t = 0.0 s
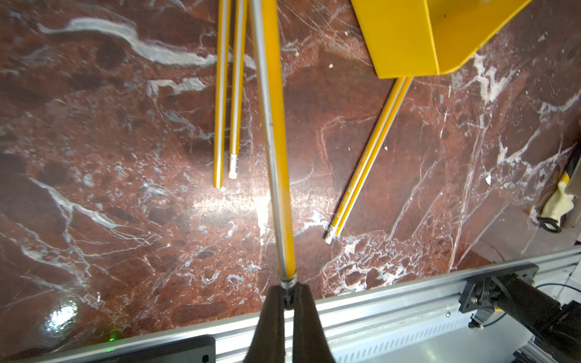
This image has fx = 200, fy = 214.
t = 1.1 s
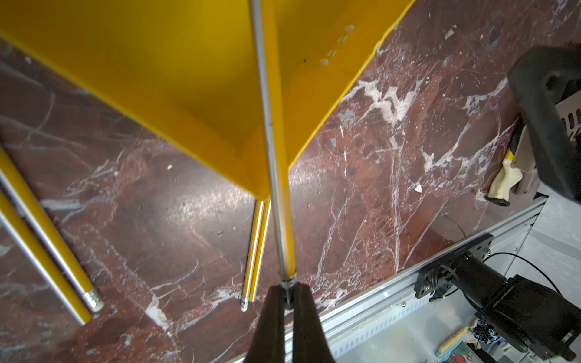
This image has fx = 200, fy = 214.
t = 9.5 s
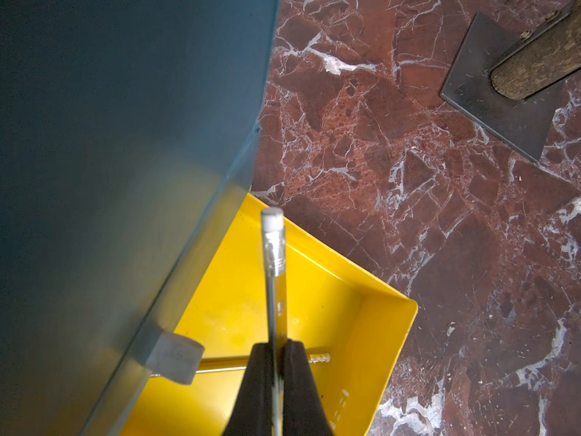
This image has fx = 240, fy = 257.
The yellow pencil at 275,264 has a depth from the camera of 76 mm.
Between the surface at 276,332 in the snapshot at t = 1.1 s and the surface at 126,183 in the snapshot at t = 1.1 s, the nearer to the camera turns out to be the surface at 276,332 in the snapshot at t = 1.1 s.
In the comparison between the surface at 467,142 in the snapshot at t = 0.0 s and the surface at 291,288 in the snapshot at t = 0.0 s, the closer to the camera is the surface at 291,288 in the snapshot at t = 0.0 s.
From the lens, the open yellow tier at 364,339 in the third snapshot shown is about 211 mm away.
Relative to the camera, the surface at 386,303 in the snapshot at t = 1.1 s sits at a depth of 355 mm.
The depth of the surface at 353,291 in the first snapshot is 267 mm.
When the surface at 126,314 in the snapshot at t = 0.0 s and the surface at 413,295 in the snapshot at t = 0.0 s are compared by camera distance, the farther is the surface at 413,295 in the snapshot at t = 0.0 s.
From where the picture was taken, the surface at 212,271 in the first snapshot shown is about 193 mm away.
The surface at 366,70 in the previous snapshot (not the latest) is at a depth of 174 mm.
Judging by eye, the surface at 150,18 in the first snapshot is 125 mm from the camera.
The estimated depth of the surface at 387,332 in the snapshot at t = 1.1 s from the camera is 406 mm.
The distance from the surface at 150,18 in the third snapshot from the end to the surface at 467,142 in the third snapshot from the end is 332 mm.
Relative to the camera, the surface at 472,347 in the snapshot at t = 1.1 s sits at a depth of 706 mm.
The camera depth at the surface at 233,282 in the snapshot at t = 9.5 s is 217 mm.
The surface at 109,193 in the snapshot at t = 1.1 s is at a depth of 134 mm.
